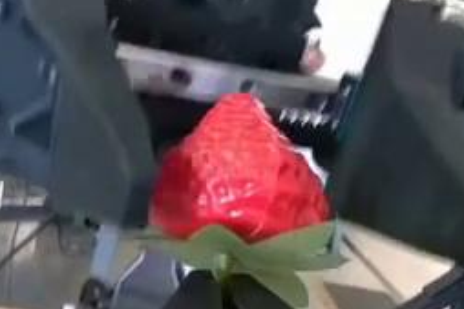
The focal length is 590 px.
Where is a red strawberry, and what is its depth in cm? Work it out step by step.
Location: (238, 183)
Edge pixels: (176, 237), (291, 147)
Apparent size = √((291 - 176)² + (237 - 147)²) = 146 px
Real size ≈ 3.0 cm
Distance from the camera = focal length · real size / apparent size = 590 · 3.0 / 146 = 12.1 cm
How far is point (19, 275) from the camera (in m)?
2.359
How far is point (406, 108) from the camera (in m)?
0.139
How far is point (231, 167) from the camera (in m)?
0.116
